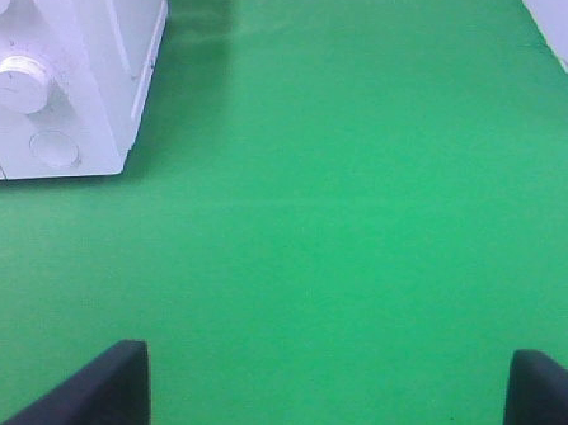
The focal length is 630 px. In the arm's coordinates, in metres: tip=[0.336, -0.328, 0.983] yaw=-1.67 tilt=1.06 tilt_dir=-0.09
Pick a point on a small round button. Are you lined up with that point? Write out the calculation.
Small round button: at (56, 149)
Going straight down, the gripper lands: below the image
Offset right in the image: about -0.210 m
Offset up in the image: about 0.312 m
Image right, in the arm's axes = (cos(yaw), sin(yaw)) = (cos(-1.67), sin(-1.67)) = (-0.099, -0.995)
Image up, in the arm's axes = (-sin(yaw), cos(yaw)) = (0.995, -0.099)
Move = offset right * image right + offset up * image up = -0.210 * (-0.099, -0.995) + 0.312 * (0.995, -0.099) = (0.331, 0.178) m
Goal = tip + move = (0.336, -0.328) + (0.331, 0.178) = (0.667, -0.150) m
Length of the move = sqrt(0.331^2 + 0.178^2) = 0.376 m
Lined up (within 0.02 m)? 0.376 >= 0.02, so no
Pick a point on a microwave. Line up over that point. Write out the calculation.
Microwave: at (45, 31)
Going straight down, the gripper lands: below the image
Offset right in the image: about -0.190 m
Offset up in the image: about 0.322 m
Image right, in the arm's axes = (cos(yaw), sin(yaw)) = (cos(-1.67), sin(-1.67)) = (-0.099, -0.995)
Image up, in the arm's axes = (-sin(yaw), cos(yaw)) = (0.995, -0.099)
Move = offset right * image right + offset up * image up = -0.190 * (-0.099, -0.995) + 0.322 * (0.995, -0.099) = (0.339, 0.157) m
Goal = tip + move = (0.336, -0.328) + (0.339, 0.157) = (0.675, -0.171) m
Length of the move = sqrt(0.339^2 + 0.157^2) = 0.374 m
Already lined up (within 0.02 m)? 0.374 >= 0.02, so no
